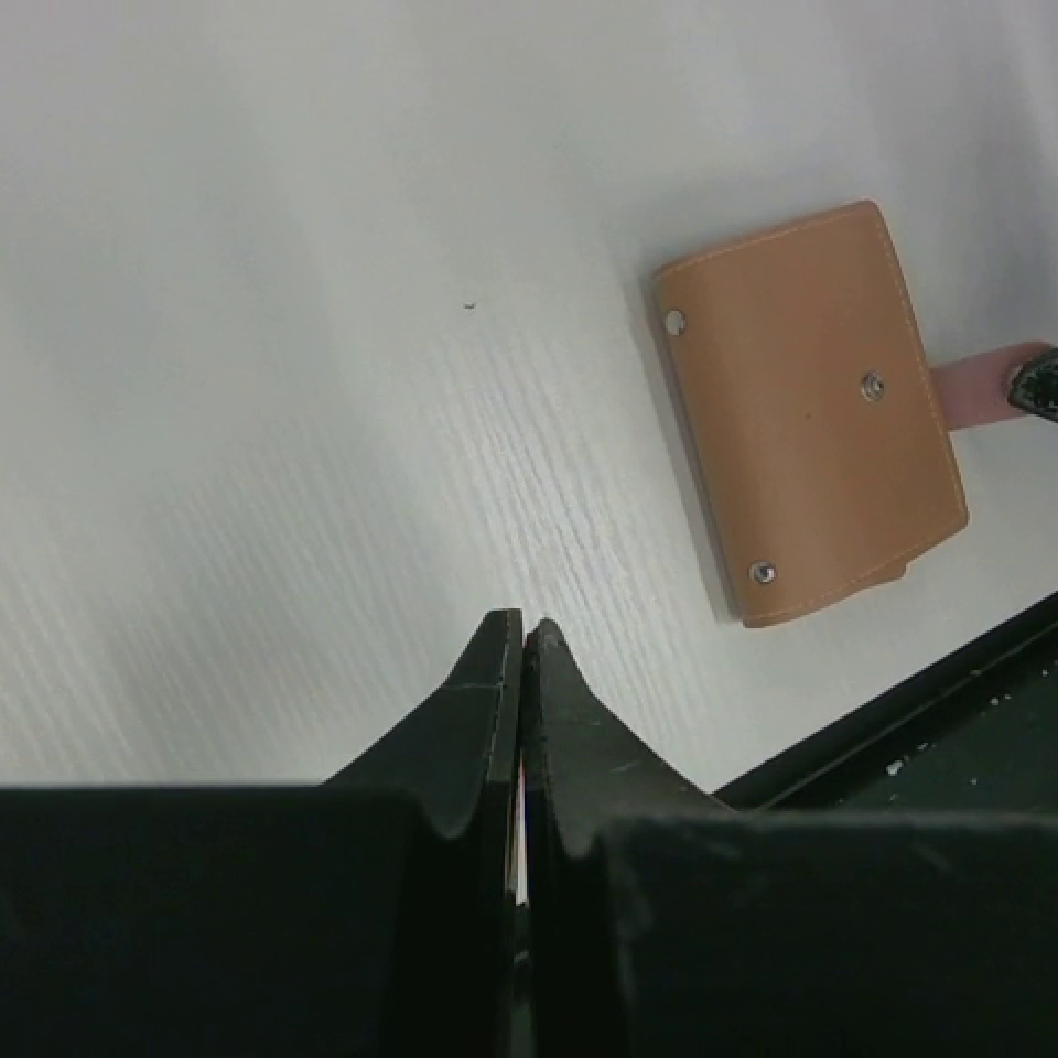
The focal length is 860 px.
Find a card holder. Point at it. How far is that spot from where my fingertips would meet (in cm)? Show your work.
Where the fingertips would meet: pixel (519, 641), depth ≈ 14.9 cm
Card holder: pixel (834, 486), depth ≈ 24.6 cm
Forward = object depth − fingertip depth = 24.6 − 14.9 = 9.7 cm
Right of the fingertips ≈ 9.1 cm
Down from the fingertips ≈ -3.2 cm
Total distance = √(forward² + right² + down²) = √(9.7² + 9.1² + (-3.2)²) = 13.7 cm
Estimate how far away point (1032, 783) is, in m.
0.290
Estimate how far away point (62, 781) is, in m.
0.200
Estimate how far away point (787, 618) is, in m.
0.243
